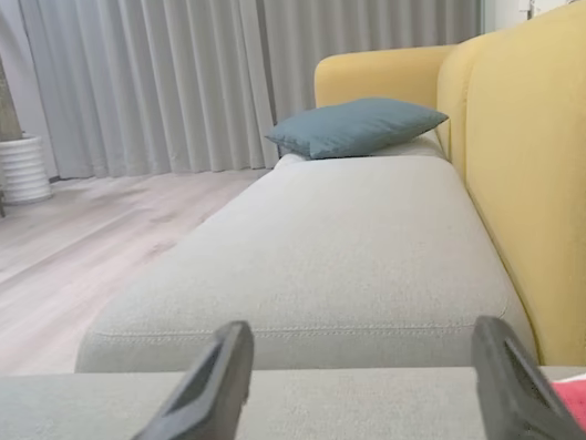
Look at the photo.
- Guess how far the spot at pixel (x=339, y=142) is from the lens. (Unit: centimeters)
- 168 centimeters
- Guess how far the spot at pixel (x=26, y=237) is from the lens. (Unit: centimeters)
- 265 centimeters
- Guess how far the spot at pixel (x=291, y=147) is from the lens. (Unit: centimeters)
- 189 centimeters
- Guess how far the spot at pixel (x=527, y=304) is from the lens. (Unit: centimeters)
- 64 centimeters
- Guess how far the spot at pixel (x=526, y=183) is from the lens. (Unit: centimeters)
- 70 centimeters
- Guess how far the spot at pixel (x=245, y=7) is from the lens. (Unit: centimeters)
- 374 centimeters
